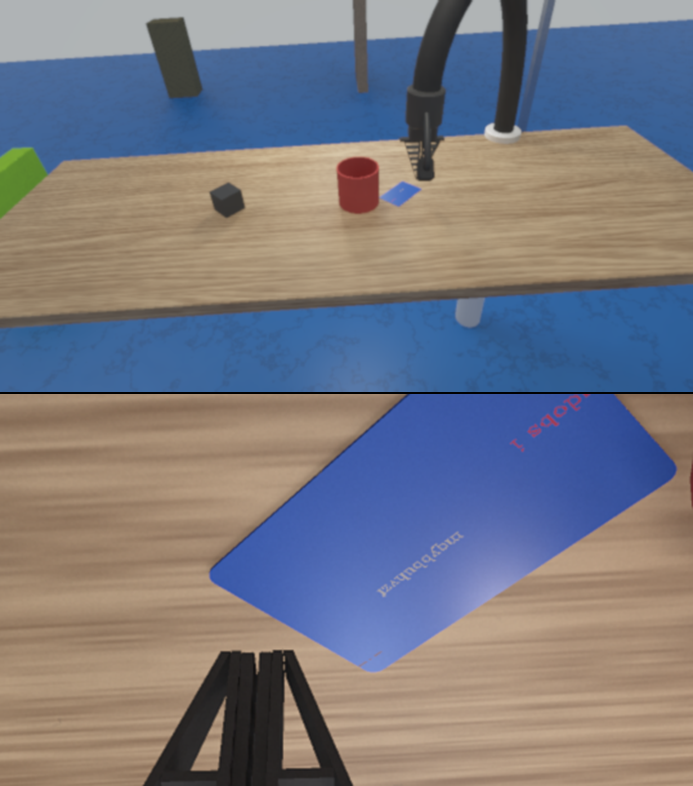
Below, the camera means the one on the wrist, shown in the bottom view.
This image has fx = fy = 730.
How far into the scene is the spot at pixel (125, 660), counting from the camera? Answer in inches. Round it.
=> Around 7 in.
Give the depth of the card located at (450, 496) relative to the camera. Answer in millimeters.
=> Approximately 147 mm.
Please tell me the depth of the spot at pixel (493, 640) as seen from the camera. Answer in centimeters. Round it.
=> About 18 cm from the camera.
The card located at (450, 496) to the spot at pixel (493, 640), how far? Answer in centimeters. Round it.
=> approx 5 cm
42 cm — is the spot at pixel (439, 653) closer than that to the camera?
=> Yes
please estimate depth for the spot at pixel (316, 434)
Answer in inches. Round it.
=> Somewhere near 5 in.
